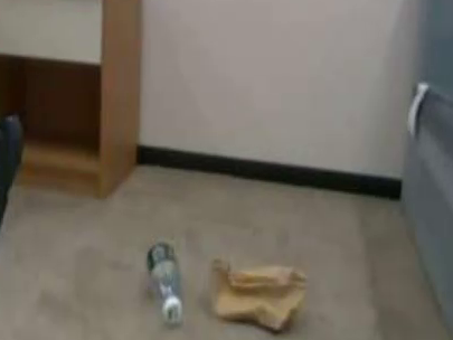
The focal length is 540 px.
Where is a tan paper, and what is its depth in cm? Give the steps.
Location: (265, 295)
Opposite edges: (212, 292), (304, 301)
Apparent size = sqrt((304 - 212)^2 + (301 - 292)^2) = 92 px
Real size ≈ 16.7 cm
Distance from the camera = focal length * real size / apparent size = 540 * 16.7 / 92 = 98.0 cm
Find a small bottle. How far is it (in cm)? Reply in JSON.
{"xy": [164, 273], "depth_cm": 100.6}
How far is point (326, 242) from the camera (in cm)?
132.7
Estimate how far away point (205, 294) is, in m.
1.056
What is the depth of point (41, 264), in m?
1.118
